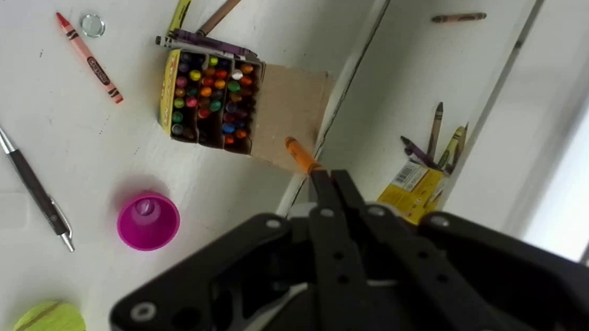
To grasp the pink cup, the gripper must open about 5.9 cm.
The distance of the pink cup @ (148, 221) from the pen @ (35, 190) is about 10.9 cm.
